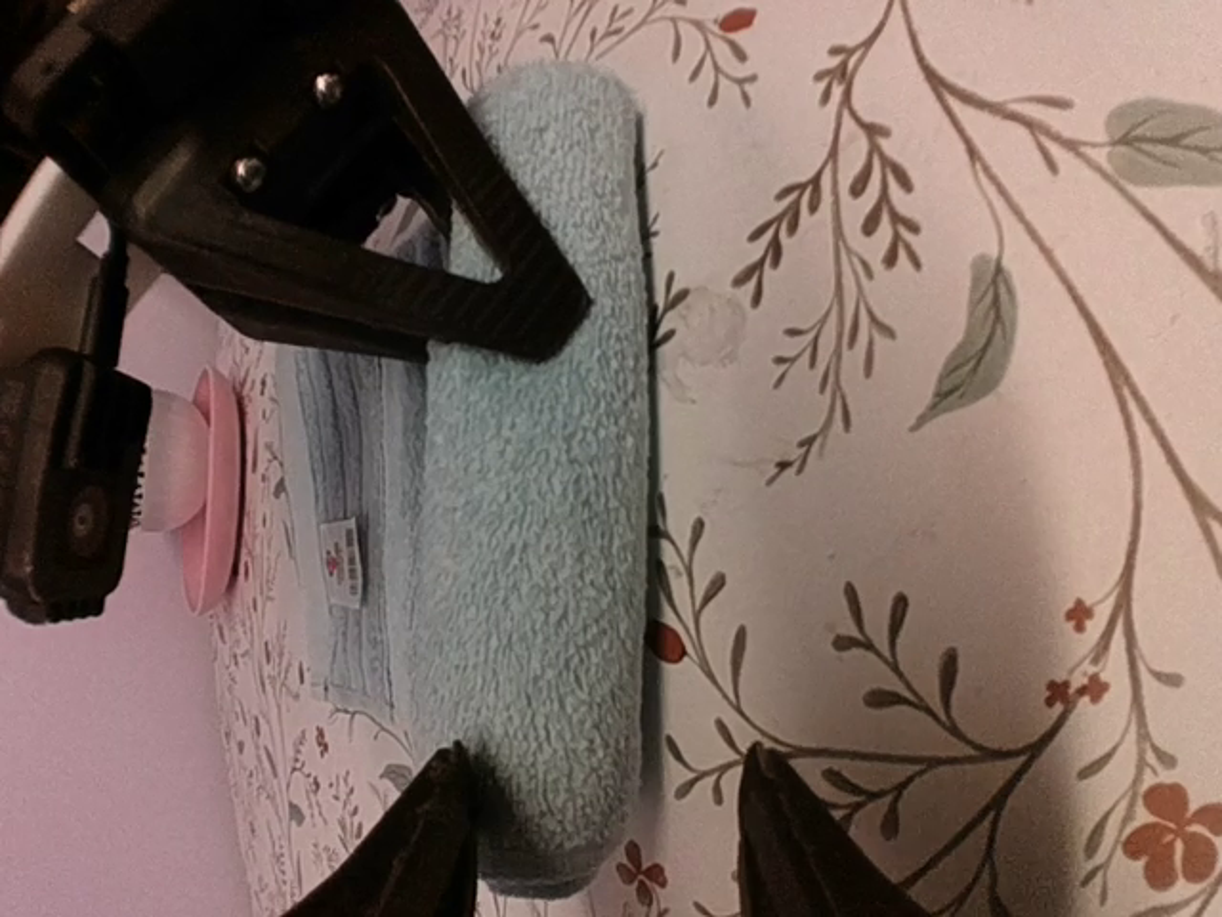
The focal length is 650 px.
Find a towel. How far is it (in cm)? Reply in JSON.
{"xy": [516, 650], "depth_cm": 9.9}
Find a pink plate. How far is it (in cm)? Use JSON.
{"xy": [210, 535], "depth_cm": 37.9}
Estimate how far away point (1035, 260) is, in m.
0.077
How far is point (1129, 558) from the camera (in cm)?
6.5
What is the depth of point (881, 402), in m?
0.095
